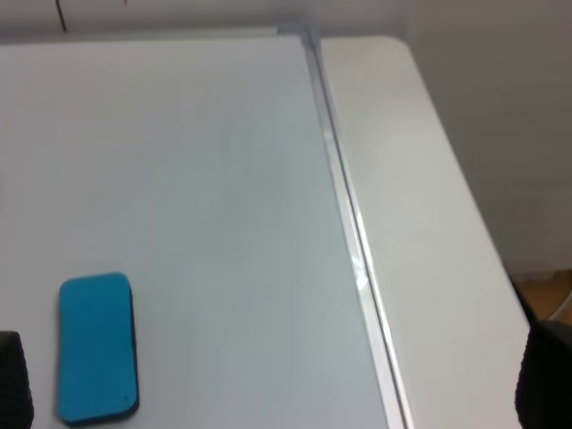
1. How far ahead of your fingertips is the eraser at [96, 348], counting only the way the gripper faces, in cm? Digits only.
27.7
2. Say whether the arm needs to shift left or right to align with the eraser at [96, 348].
left
